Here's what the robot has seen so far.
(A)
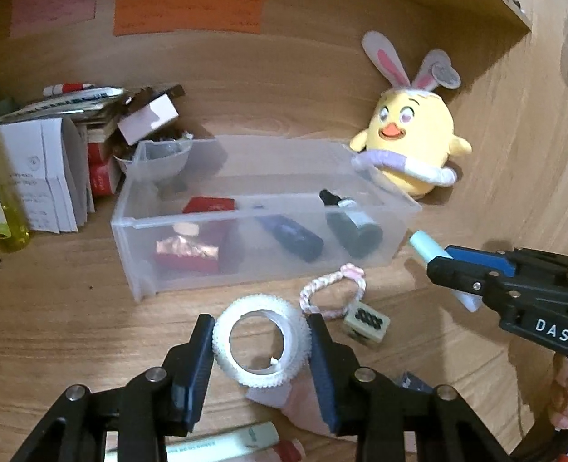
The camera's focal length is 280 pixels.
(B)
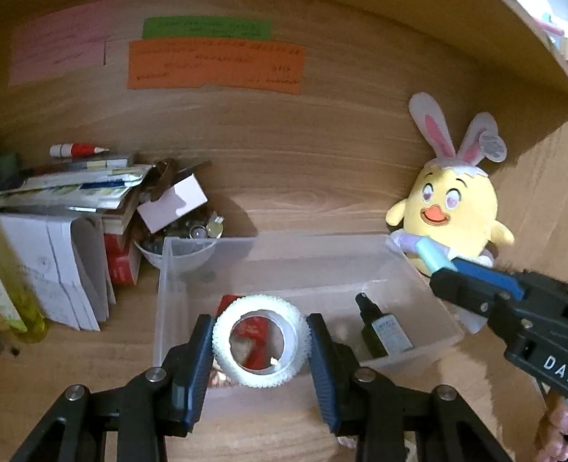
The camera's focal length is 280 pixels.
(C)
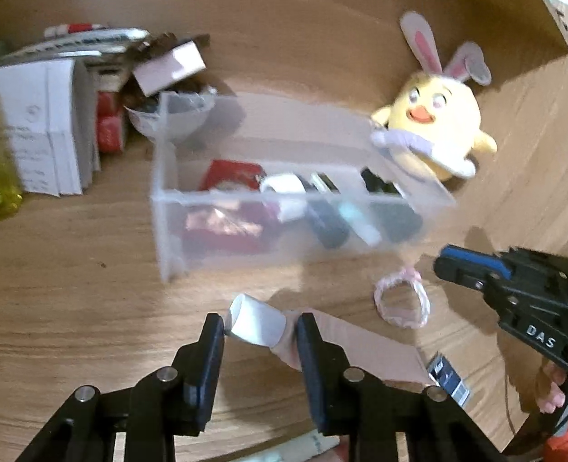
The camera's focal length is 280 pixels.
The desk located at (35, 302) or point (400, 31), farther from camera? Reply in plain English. Of the pair the desk located at (35, 302) and point (400, 31), the one farther out is point (400, 31).
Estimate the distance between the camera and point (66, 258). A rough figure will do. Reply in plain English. From the lens, point (66, 258) is about 167 mm away.
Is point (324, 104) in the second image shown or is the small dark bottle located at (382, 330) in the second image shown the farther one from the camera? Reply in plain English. When point (324, 104) in the second image shown and the small dark bottle located at (382, 330) in the second image shown are compared by camera distance, the farther is point (324, 104) in the second image shown.
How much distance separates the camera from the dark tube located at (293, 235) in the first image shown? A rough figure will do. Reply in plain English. The dark tube located at (293, 235) in the first image shown appears at a camera distance of 214 mm.
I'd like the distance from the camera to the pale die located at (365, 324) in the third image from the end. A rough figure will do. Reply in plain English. The camera sees the pale die located at (365, 324) in the third image from the end at a depth of 199 mm.
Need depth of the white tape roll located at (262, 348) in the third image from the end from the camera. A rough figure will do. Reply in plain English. Relative to the camera, the white tape roll located at (262, 348) in the third image from the end sits at a depth of 186 mm.
